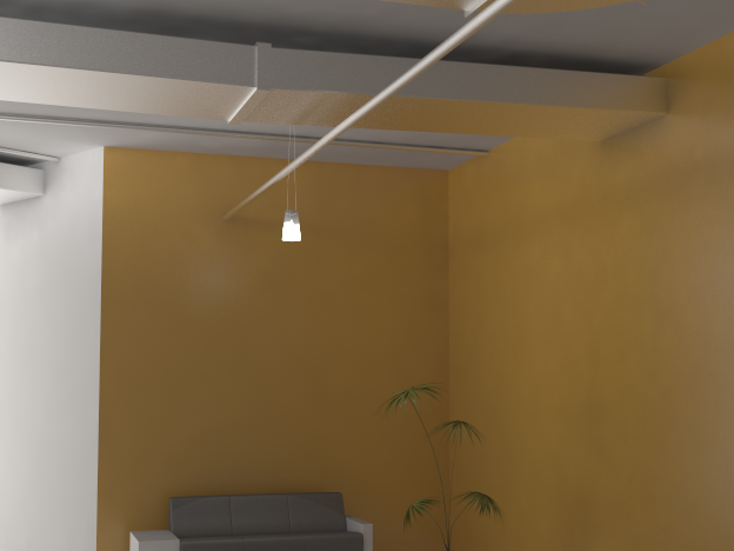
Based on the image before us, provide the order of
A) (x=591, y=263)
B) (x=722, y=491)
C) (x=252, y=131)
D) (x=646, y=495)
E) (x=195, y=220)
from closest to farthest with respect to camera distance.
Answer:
(x=722, y=491) < (x=646, y=495) < (x=591, y=263) < (x=252, y=131) < (x=195, y=220)

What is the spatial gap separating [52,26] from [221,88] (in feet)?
3.94

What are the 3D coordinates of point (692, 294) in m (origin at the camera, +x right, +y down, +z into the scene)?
(2.48, 0.15, 8.01)

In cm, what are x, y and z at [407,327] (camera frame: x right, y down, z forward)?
(47, 61, 1220)

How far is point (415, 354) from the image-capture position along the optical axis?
1220cm

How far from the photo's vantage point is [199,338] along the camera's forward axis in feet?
37.4

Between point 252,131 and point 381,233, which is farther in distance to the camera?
point 381,233

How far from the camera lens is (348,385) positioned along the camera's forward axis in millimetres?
11901

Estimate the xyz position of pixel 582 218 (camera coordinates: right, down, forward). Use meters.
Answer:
(1.96, -0.52, 9.58)

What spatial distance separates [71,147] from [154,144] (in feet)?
3.14

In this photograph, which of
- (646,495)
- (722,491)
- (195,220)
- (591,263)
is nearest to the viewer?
(722,491)

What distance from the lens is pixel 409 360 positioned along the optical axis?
12.2 m

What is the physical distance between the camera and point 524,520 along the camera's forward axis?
10.4 m

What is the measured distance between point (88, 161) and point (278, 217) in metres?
2.17

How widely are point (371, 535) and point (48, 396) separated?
13.0ft

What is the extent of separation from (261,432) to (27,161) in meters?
4.15

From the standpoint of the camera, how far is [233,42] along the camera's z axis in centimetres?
731

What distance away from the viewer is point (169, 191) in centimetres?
1146

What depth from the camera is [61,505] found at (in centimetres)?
1130

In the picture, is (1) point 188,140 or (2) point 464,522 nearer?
(1) point 188,140

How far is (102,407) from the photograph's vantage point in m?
11.0

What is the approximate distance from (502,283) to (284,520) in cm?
343
